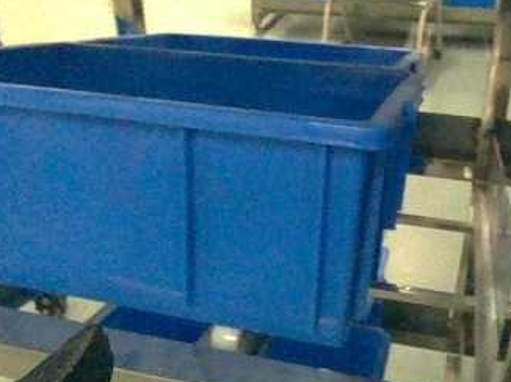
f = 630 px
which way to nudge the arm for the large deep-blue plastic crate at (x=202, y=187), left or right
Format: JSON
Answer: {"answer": "left"}
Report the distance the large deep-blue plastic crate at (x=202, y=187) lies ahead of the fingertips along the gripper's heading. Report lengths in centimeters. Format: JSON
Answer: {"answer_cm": 32.4}
